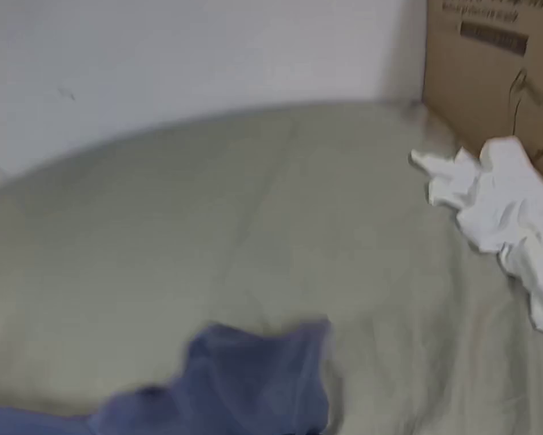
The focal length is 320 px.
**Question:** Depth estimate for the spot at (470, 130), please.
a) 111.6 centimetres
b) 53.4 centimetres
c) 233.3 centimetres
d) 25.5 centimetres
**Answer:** b

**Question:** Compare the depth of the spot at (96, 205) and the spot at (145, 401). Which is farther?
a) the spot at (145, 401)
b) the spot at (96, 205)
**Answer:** b

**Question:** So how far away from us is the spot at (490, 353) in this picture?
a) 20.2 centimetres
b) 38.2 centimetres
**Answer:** a

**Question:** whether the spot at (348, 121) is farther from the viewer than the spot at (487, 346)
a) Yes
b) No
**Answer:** a

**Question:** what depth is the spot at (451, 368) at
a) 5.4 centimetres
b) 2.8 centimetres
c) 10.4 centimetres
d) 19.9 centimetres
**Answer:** d

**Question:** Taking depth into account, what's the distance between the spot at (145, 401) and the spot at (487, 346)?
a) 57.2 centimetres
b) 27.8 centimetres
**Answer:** b

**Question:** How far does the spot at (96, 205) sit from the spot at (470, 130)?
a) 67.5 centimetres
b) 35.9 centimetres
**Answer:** a

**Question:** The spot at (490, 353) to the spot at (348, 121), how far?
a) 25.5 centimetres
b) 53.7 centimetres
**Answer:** b

